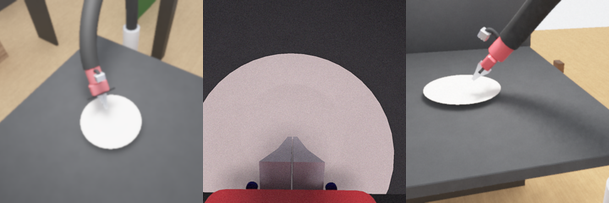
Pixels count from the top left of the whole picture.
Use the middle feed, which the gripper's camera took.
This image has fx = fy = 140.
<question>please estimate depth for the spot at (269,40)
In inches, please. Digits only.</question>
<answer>10.7</answer>
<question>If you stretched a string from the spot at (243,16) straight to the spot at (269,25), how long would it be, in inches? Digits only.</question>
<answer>2.7</answer>
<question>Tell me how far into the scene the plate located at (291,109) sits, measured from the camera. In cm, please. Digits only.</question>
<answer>19.5</answer>
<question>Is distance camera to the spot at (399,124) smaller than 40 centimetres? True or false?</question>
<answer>True</answer>
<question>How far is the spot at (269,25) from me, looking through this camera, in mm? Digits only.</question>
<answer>296</answer>
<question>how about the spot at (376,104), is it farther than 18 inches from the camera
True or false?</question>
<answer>False</answer>
